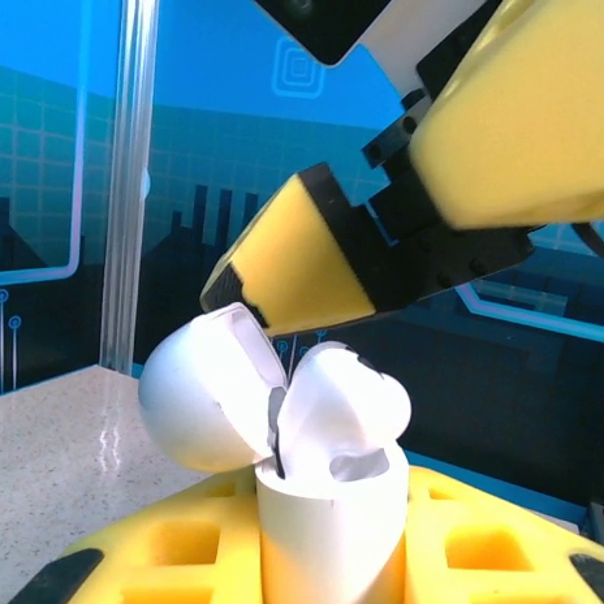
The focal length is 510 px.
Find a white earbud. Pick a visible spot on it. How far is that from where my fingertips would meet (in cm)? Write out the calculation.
Where the fingertips would meet: pixel (333, 497), depth ≈ 9.3 cm
White earbud: pixel (345, 410), depth ≈ 7.0 cm
Ahead = object depth - fingertip depth = 7.0 - 9.3 = -2.3 cm
Right of the fingertips ≈ 0.1 cm
Down from the fingertips ≈ -2.1 cm
Total distance = √(ahead² + right² + down²) = √((-2.3)² + 0.1² + (-2.1)²) = 3.1 cm
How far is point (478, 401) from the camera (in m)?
0.650
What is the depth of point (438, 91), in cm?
14.9
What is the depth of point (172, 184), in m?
0.769
